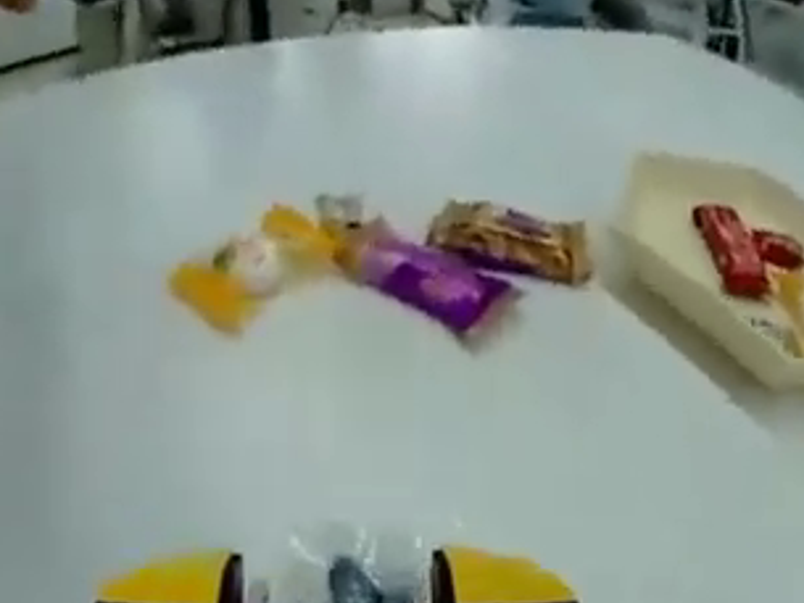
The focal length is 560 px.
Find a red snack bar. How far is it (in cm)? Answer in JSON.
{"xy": [731, 240], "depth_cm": 26.5}
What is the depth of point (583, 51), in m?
0.68
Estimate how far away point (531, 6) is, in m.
1.66
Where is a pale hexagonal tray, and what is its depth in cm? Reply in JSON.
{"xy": [665, 183], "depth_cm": 31.9}
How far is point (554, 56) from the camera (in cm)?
63.6
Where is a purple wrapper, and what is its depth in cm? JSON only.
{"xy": [420, 275], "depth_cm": 24.2}
